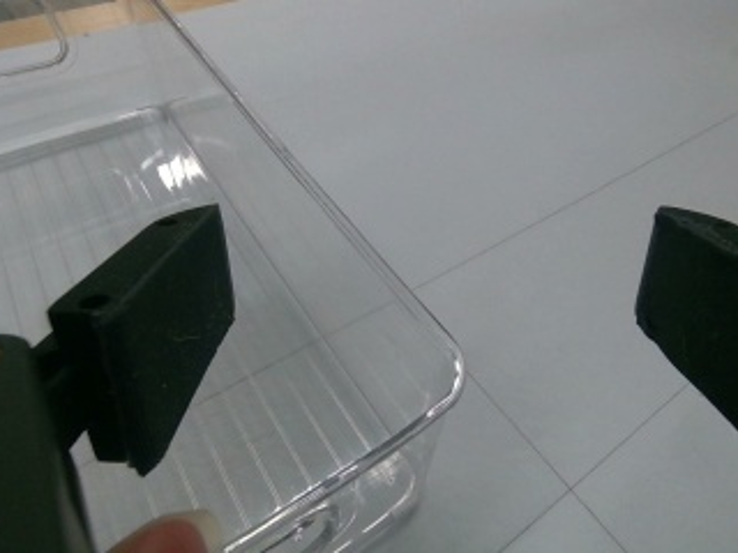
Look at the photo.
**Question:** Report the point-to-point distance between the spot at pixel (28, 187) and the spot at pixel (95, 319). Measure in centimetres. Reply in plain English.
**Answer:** The vector from the spot at pixel (28, 187) to the spot at pixel (95, 319) has a length of 22 centimetres.

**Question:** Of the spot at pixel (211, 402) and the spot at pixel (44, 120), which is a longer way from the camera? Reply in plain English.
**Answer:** Comparing the spot at pixel (44, 120) and the spot at pixel (211, 402), the more distant object is the spot at pixel (44, 120).

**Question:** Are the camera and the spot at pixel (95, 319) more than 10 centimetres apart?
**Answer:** no

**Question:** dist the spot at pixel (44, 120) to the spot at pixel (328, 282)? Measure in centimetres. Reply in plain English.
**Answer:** The spot at pixel (44, 120) and the spot at pixel (328, 282) are 19 centimetres apart.

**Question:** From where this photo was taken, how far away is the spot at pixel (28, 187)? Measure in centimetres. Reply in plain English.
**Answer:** Along the camera's viewing axis, the spot at pixel (28, 187) is 25 centimetres out.

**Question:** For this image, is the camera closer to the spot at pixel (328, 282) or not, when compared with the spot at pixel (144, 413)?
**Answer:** no

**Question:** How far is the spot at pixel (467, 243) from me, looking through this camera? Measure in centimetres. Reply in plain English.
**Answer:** The camera depth at the spot at pixel (467, 243) is 22 centimetres.

